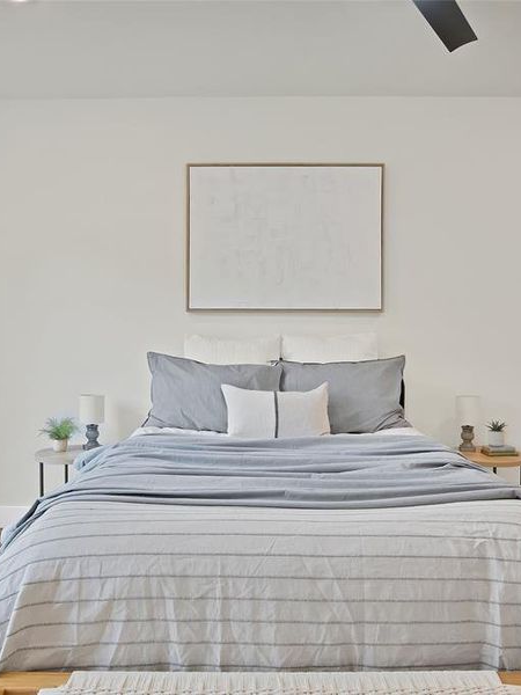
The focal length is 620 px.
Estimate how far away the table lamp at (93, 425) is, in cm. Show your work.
Edge pixels: (91, 393), (91, 449)
True size ~ 32.4 cm
Size in pixels = 449 - 393 = 56 px
Distance from the camera = focal length * true size / size in pixels = 620 * 32.4 / 56 = 358.7 cm
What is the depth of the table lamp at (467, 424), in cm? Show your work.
Edge pixels: (466, 394), (468, 452)
True size ~ 33.9 cm
Size in pixels = sqrt((468 - 466)**2 + (452 - 394)**2) = 58 px
Distance from the camera = focal length * true size / size in pixels = 620 * 33.9 / 58 = 362.4 cm
